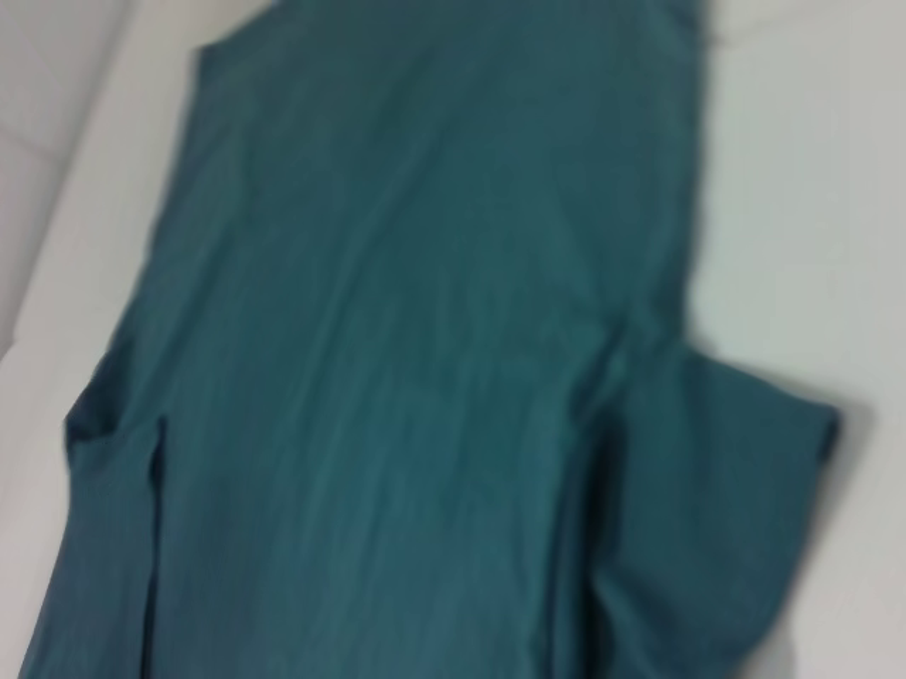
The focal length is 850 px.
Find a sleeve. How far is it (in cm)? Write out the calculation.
Location: (715, 453)
Edge pixels: (607, 500), (797, 557)
Size in pixels = √((797 - 607)² + (557 - 500)²) = 198 px
Real size ≈ 7.6 cm
Depth = focal length × real size / size in pixels = 850 × 7.6 / 198 = 32.6 cm
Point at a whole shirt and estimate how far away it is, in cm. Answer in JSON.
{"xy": [401, 427], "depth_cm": 44.4}
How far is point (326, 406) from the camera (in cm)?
49.5
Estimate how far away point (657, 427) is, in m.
0.341
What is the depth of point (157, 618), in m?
0.529
